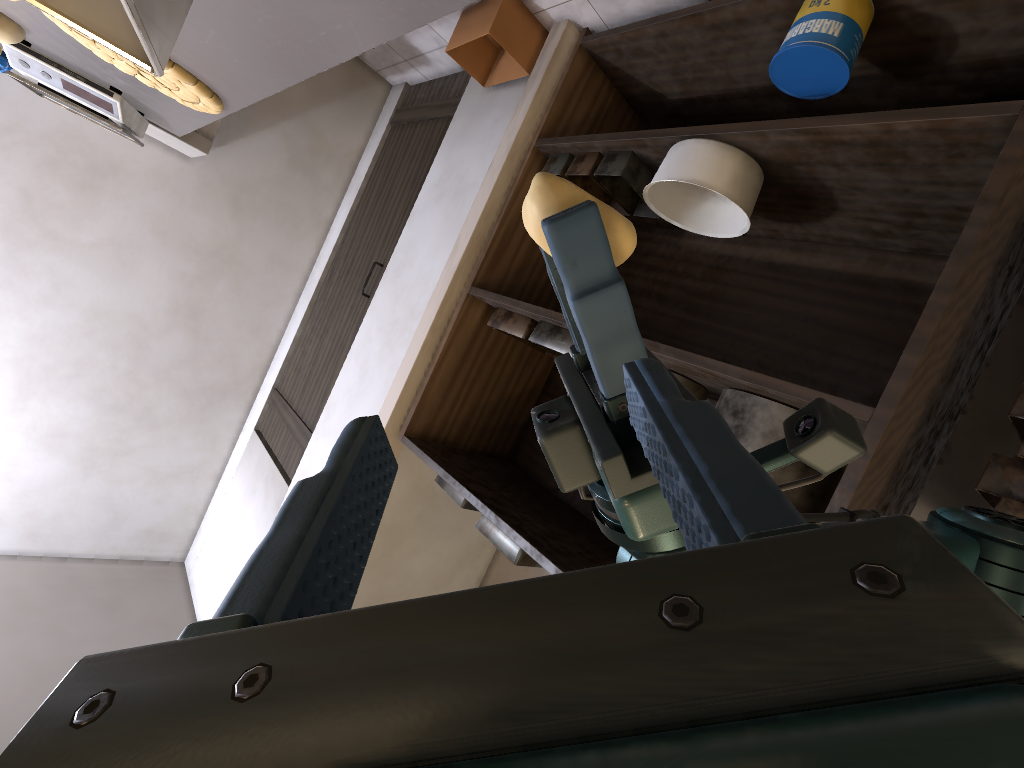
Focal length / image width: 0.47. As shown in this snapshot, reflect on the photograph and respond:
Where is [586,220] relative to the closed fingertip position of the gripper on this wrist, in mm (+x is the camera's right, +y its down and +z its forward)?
(28, -68, 26)

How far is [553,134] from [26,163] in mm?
2092

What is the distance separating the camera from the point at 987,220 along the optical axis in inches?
30.46

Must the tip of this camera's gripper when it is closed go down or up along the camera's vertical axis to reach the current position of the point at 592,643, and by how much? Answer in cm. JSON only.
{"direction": "down", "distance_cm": 1.8}

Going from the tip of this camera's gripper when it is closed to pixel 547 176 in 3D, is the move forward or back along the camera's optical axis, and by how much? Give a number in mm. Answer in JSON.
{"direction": "forward", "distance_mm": 38}

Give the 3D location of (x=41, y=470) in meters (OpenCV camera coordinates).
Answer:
(-2.178, 0.400, 2.329)

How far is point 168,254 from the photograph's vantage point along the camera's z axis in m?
2.367

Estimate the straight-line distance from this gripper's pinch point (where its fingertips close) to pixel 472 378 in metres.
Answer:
1.658

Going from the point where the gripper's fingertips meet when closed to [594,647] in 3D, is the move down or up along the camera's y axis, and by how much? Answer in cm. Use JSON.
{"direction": "down", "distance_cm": 1.8}

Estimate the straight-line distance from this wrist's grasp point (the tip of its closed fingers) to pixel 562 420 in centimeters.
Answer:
8.9

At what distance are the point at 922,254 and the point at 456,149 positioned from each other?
1.592 metres

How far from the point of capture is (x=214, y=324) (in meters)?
2.573

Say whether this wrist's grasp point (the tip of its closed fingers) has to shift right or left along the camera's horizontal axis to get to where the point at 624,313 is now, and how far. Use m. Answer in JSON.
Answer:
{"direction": "right", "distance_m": 0.045}

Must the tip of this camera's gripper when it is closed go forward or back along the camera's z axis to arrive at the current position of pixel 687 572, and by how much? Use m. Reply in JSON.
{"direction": "back", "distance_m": 0.093}

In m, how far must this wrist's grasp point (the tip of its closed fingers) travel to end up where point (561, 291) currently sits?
0.105

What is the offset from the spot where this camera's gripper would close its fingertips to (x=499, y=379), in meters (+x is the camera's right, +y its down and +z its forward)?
(-0.045, -0.027, 1.731)

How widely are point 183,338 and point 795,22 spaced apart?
8.944 feet

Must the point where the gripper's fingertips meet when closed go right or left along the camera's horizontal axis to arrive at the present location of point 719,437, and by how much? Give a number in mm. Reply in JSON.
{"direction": "right", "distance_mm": 44}

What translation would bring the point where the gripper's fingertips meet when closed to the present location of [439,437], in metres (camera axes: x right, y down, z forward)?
(-0.257, 0.181, 1.644)

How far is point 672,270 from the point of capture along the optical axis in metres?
1.772
